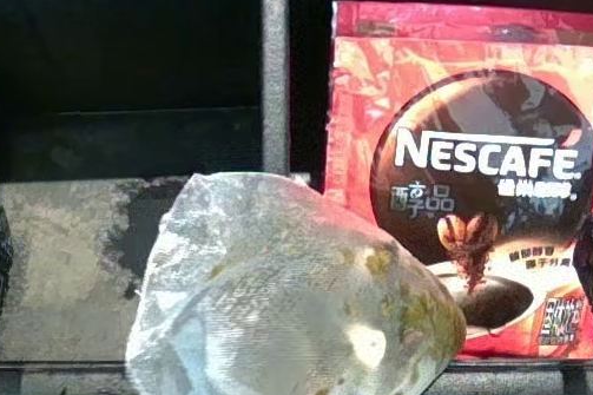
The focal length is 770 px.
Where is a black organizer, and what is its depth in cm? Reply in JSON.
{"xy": [71, 56], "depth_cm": 17.2}
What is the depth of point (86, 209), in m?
0.198
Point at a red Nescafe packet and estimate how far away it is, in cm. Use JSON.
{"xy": [495, 103], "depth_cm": 15.4}
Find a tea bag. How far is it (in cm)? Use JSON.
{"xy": [296, 330], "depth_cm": 10.5}
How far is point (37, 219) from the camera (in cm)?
19.8
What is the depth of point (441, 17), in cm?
15.5
